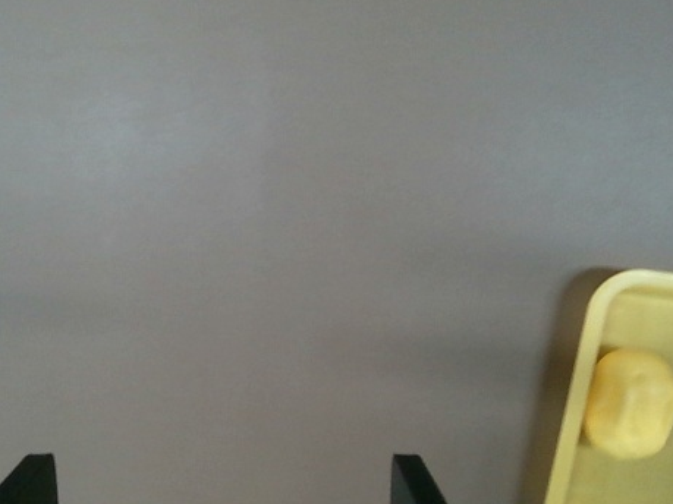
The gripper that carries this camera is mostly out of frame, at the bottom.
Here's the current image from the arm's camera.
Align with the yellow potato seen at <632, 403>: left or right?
right
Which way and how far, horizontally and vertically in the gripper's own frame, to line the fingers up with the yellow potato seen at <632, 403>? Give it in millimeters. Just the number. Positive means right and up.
(310, -66)
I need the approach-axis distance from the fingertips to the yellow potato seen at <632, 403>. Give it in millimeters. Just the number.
287
